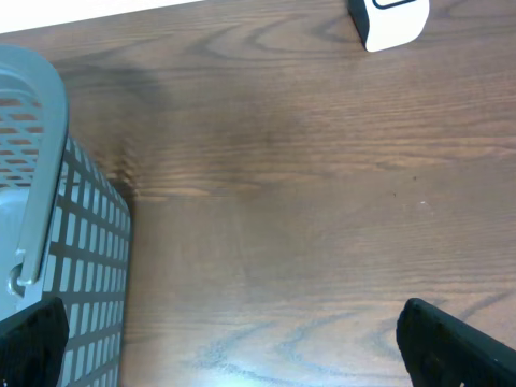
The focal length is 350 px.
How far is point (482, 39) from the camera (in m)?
0.535
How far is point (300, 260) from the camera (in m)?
0.468
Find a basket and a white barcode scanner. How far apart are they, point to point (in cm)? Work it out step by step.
Basket: at (8, 220), depth ~ 49.7 cm
White barcode scanner: at (390, 20), depth ~ 49.5 cm
Offset in the image plane ~ 61.8 cm
Depth offset = 49.7 - 49.5 = 0.2 cm
Distance = sqrt(offset in the image plane**2 + depth offset**2) = sqrt(61.8**2 + 0.2**2) = 61.8 cm
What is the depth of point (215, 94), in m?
0.550
